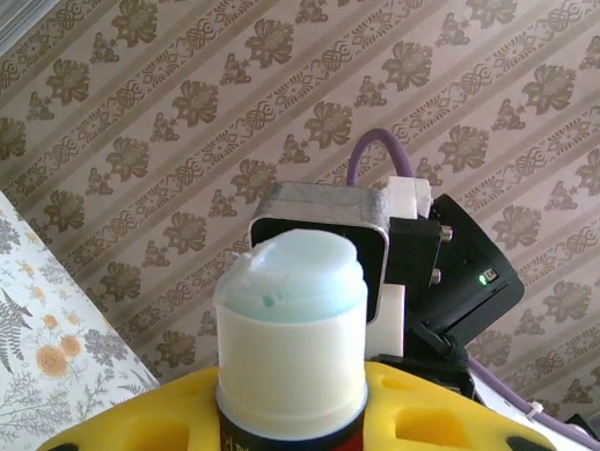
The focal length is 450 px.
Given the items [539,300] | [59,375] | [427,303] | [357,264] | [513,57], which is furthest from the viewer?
[539,300]

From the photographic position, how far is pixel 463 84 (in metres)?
0.633

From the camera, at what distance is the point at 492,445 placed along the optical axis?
6.2 cm

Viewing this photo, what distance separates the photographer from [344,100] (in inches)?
25.31

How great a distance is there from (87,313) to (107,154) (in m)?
0.236

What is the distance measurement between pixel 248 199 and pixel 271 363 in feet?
2.034

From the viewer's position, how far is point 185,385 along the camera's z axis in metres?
0.082

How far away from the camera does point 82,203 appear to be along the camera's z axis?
2.250ft

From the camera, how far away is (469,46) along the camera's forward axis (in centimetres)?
62.3

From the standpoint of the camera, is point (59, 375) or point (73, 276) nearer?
point (59, 375)

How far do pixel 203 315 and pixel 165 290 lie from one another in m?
0.073

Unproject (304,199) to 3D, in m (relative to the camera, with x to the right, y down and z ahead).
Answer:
(0.001, -0.008, 0.146)

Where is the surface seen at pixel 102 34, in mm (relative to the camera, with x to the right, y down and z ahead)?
(-285, -276, 635)

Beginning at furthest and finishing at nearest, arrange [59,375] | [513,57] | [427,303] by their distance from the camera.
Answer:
[513,57], [59,375], [427,303]

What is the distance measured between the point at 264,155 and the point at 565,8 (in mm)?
450

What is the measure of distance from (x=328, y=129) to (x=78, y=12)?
397 millimetres

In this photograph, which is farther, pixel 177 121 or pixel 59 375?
pixel 177 121

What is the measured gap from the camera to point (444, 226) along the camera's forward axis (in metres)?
0.224

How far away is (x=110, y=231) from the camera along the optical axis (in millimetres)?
693

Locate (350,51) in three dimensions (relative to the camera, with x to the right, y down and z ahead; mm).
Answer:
(70, -242, 629)

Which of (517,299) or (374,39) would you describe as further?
(374,39)

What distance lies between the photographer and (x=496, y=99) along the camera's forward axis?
2.084 feet

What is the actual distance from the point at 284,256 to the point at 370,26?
2.065 feet
